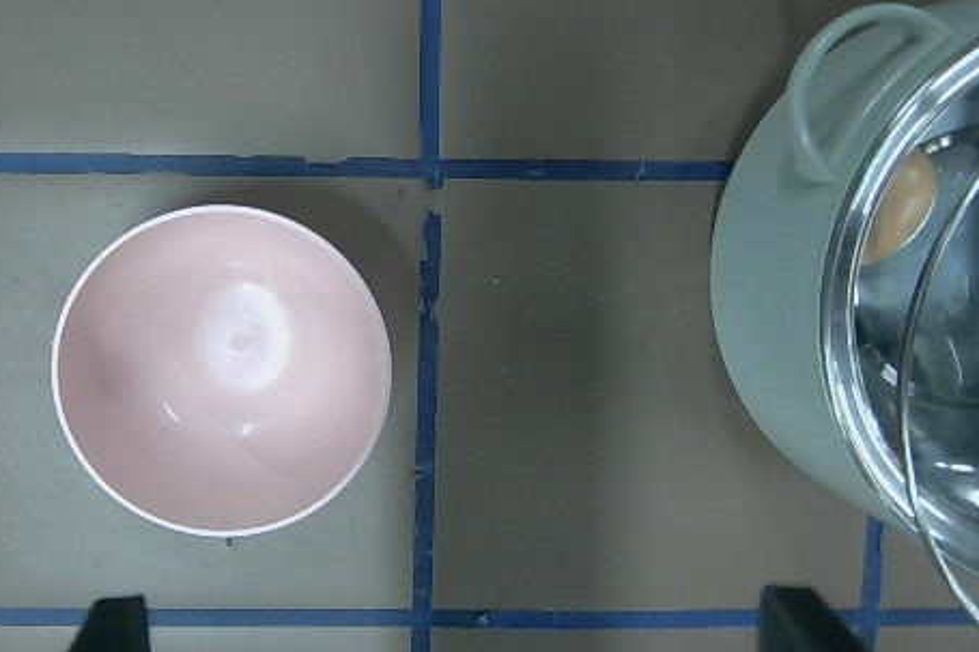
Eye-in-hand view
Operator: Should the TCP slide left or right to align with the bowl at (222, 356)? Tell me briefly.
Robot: Horizontally, the bowl at (222, 356) is offset from the gripper to the left.
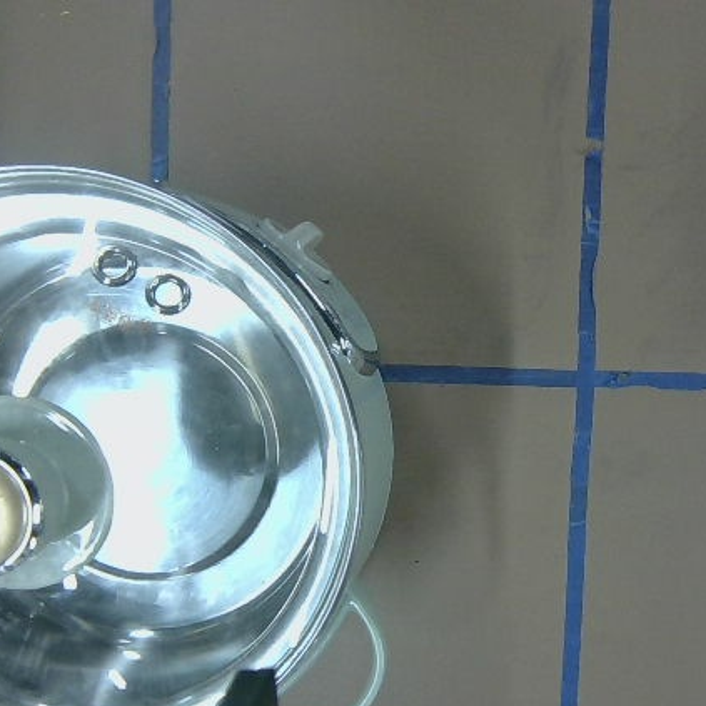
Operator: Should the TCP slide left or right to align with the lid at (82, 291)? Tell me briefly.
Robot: Horizontally, the lid at (82, 291) is offset from the gripper to the left.
